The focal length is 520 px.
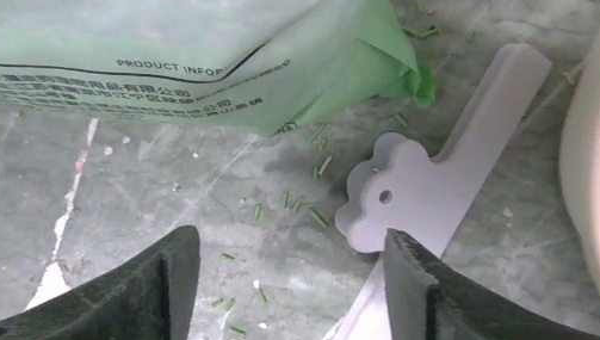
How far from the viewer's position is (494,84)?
0.204 meters

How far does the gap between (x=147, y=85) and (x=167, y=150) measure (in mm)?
107

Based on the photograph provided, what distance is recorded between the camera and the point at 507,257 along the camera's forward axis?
0.209 meters

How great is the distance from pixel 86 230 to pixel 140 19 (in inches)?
5.97

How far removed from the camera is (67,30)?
0.296 ft

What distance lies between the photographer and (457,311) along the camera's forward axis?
0.086 metres

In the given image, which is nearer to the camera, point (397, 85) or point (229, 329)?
point (397, 85)

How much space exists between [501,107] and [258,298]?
126 millimetres

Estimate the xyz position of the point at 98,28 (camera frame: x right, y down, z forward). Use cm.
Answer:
(-3.4, -2.4, 8.9)

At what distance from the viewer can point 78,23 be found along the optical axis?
8.9cm

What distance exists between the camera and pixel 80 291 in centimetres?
10.1

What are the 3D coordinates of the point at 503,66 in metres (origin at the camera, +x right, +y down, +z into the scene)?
(0.081, -0.041, 0.203)

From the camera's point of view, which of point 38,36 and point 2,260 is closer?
point 38,36

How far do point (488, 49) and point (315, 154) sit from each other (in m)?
0.080

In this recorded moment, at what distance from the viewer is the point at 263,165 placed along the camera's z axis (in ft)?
0.691

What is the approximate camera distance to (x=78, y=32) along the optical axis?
90mm

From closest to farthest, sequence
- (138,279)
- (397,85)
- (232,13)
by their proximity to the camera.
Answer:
(232,13)
(138,279)
(397,85)

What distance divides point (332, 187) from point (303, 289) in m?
0.044

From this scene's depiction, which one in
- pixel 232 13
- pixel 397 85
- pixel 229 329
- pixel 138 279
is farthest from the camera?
pixel 229 329

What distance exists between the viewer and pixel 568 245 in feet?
0.680

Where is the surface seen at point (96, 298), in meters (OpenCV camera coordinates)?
(-0.038, 0.024, 0.096)

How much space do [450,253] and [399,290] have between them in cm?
7.7

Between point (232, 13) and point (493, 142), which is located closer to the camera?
point (232, 13)
